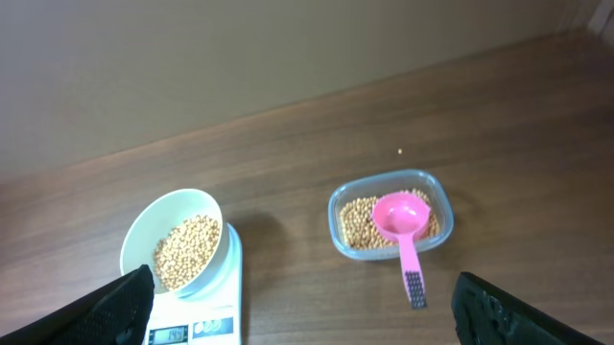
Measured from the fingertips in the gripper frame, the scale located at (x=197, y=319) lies 162 millimeters left, 324 millimeters down and 258 millimeters forward.
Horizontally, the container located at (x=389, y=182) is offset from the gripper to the right.
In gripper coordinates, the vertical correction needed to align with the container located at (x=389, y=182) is 135 millimeters down.
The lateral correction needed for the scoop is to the right.
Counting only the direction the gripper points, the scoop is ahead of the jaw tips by 300 millimeters.
